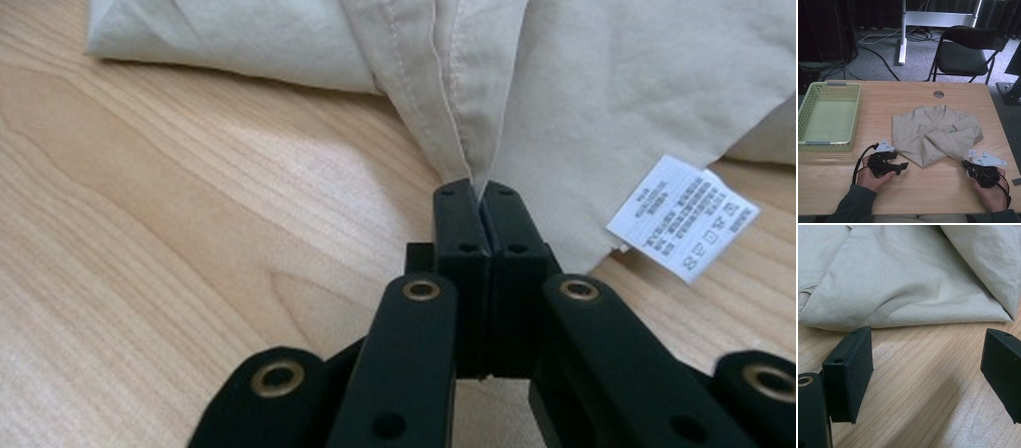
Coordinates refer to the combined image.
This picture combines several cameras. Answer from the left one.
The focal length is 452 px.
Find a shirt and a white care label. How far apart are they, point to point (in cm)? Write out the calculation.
Shirt: at (651, 65), depth ≈ 12.4 cm
White care label: at (684, 216), depth ≈ 11.5 cm
Offset across the image ≈ 4.2 cm
Depth offset = 12.4 − 11.5 = 0.9 cm
Straight-line distance = √(offset across the image² + depth offset²) = √(4.2² + 0.9²) = 4.3 cm
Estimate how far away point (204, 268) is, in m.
0.117
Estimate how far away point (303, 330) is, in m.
0.110
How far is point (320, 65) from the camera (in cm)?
13.8
